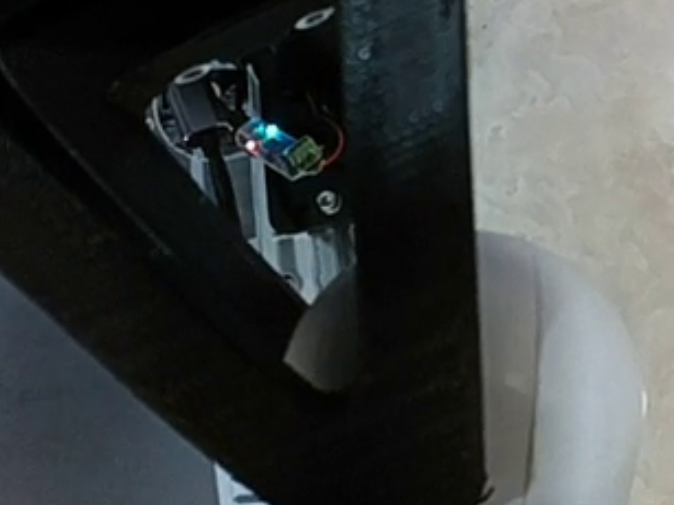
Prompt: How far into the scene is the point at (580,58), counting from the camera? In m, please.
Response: 0.348 metres.

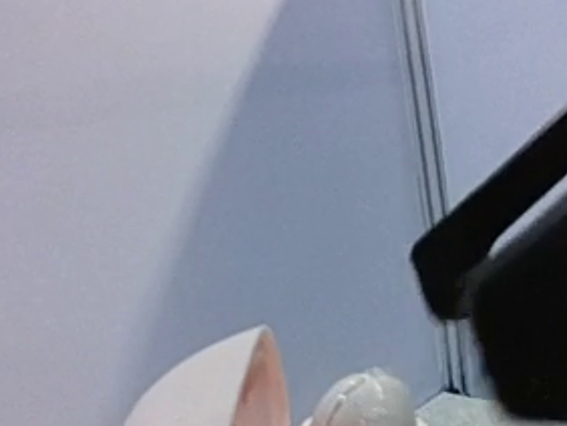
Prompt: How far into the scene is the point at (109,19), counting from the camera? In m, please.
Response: 0.699 metres.

